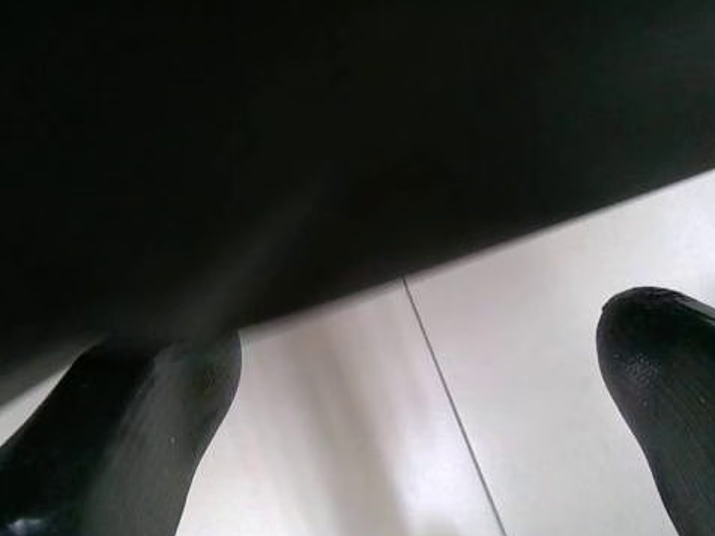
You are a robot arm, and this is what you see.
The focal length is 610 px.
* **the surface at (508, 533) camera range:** 62.5 cm
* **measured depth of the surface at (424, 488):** 64.0 cm
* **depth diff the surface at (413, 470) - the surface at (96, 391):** 57.6 cm
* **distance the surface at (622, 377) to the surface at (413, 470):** 58.5 cm
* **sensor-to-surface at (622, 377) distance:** 9.6 cm
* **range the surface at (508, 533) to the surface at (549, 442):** 10.4 cm
